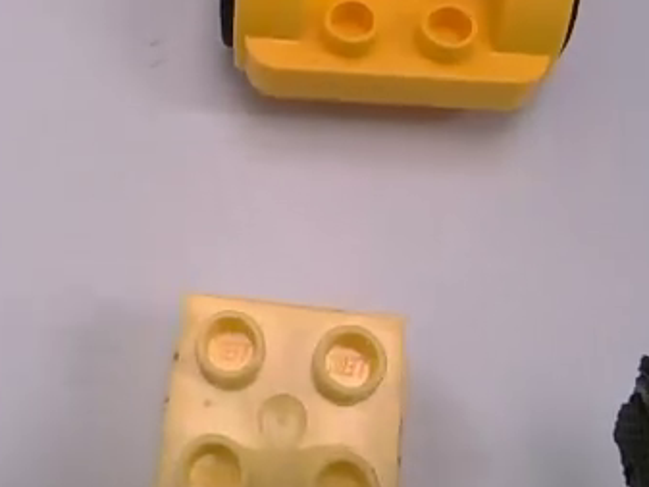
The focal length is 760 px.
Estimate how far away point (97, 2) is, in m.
0.158
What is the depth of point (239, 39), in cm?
13.0
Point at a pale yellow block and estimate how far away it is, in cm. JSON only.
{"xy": [276, 451], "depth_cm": 9.9}
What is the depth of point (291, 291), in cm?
12.9
